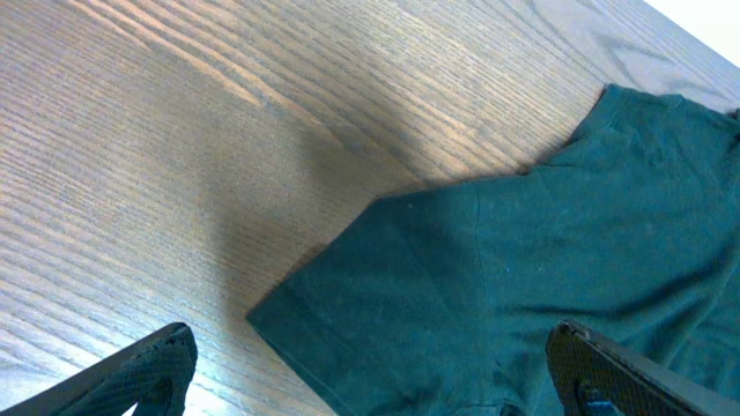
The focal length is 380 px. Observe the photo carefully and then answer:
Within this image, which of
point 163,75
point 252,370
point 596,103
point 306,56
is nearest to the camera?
point 252,370

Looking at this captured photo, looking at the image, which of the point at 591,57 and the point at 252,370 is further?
the point at 591,57

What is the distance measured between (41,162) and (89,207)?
0.116 feet

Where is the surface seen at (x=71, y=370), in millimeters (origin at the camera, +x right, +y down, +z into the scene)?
(-151, 81, 185)

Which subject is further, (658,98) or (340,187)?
(658,98)

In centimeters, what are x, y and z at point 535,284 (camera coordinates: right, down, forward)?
(12.4, 5.8, 28.4)

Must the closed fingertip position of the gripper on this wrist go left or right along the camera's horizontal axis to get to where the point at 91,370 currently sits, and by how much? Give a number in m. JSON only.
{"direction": "left", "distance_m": 0.049}

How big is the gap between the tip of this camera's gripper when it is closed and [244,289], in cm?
14.6

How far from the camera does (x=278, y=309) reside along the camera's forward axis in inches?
8.79

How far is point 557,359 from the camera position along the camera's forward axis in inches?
3.58

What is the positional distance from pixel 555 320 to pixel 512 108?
17.8 centimetres

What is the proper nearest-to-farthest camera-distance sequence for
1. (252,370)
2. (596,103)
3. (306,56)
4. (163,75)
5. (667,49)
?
(252,370) → (163,75) → (306,56) → (596,103) → (667,49)

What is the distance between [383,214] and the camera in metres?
0.260

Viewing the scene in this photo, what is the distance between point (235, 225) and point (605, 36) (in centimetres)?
41.5

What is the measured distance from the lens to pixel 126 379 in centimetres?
6.9

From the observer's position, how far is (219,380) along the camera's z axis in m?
0.204

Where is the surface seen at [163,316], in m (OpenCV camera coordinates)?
(-0.114, 0.058, 0.204)

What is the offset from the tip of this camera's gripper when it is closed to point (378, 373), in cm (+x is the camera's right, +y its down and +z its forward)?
(0.5, 6.8, 13.6)

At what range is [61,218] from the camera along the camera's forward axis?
20.0 cm

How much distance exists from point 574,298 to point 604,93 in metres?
0.213

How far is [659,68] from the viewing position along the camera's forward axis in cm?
40.9

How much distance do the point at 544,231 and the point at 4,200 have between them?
34.6 cm

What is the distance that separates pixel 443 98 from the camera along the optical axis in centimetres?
30.2

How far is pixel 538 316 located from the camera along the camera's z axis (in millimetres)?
278

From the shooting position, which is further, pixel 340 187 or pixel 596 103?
pixel 596 103

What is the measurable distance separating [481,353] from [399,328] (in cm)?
6.2

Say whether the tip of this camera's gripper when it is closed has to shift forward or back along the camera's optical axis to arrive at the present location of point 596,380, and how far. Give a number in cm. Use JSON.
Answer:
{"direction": "back", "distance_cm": 1.9}
